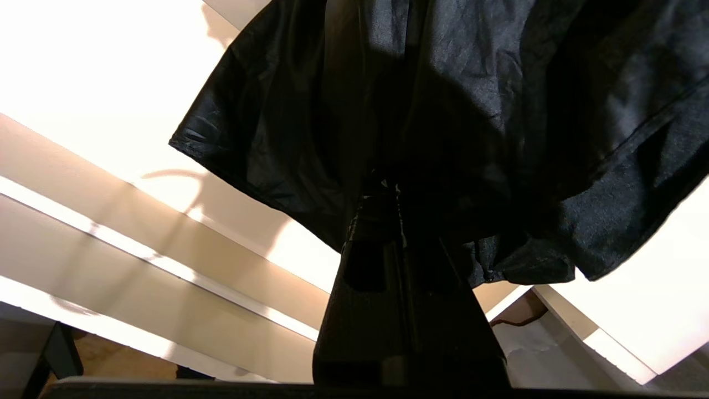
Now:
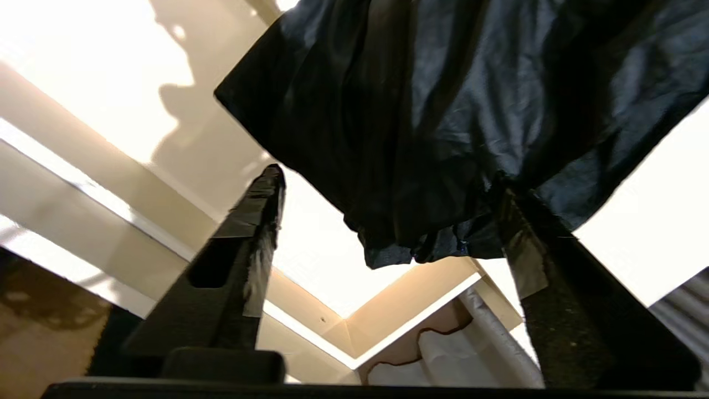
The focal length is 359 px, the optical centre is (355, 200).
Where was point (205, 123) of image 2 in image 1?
hidden
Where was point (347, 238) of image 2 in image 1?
hidden
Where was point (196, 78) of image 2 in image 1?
hidden
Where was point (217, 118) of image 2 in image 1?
hidden
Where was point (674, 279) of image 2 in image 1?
out of view
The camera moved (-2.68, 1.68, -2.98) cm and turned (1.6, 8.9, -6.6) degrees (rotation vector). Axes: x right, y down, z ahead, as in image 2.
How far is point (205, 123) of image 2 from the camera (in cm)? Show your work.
Match in image 1: hidden, so can't triangulate
Depth by eye ≈ 32.2 cm
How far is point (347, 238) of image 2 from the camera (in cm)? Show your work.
Match in image 1: hidden, so can't triangulate
Depth by eye ≈ 41.2 cm
